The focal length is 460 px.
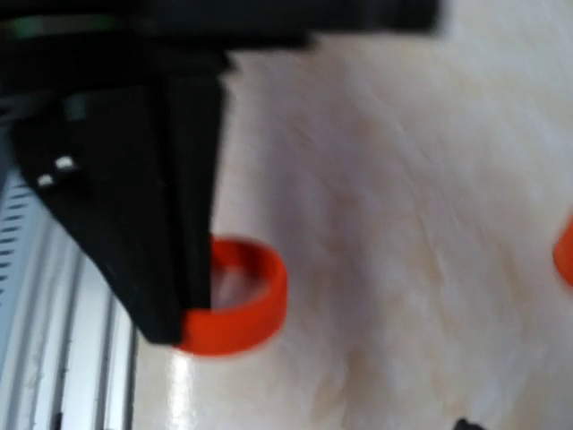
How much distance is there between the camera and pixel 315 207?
0.311 meters

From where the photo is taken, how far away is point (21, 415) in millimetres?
240

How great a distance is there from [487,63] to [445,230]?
0.626 feet

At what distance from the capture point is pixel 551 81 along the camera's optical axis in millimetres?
363

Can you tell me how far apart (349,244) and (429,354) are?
86 mm

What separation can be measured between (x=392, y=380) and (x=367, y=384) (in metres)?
0.014

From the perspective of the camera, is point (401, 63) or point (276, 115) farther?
point (401, 63)

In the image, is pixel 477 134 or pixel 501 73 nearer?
pixel 477 134

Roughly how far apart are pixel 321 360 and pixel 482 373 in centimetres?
9.1

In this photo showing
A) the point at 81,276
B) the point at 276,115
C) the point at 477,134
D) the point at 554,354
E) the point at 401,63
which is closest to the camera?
the point at 554,354

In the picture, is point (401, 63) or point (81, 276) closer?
point (81, 276)

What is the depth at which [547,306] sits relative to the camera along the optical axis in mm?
253

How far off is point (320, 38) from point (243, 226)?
221mm

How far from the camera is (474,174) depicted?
0.314 metres

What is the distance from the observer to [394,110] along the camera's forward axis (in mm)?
357

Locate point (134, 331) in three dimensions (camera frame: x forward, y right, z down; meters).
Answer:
(0.270, -0.091, 0.072)

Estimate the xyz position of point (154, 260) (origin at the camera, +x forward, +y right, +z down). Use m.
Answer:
(0.126, -0.036, 0.013)

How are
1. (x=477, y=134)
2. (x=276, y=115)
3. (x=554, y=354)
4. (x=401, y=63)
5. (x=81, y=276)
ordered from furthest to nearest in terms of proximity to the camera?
(x=401, y=63), (x=276, y=115), (x=477, y=134), (x=81, y=276), (x=554, y=354)

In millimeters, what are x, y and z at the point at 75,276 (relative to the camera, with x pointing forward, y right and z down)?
(295, -141, 42)

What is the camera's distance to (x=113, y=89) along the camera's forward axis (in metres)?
0.107

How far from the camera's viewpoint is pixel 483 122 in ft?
1.121

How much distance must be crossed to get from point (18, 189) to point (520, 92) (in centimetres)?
43.1

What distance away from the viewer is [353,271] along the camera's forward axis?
0.281m
